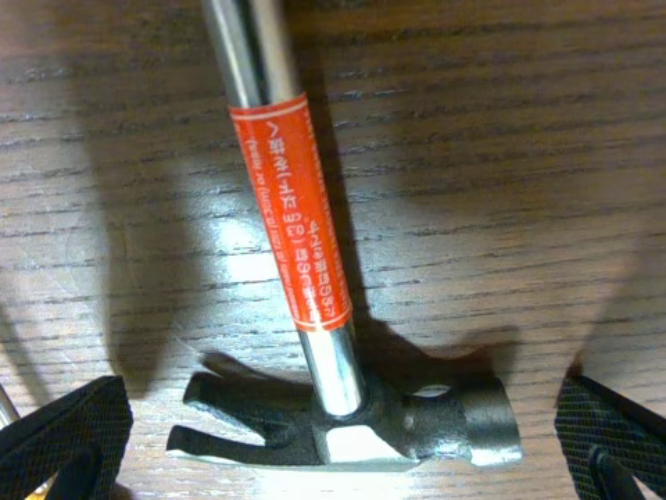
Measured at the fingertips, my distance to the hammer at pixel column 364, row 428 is 1.5 centimeters.
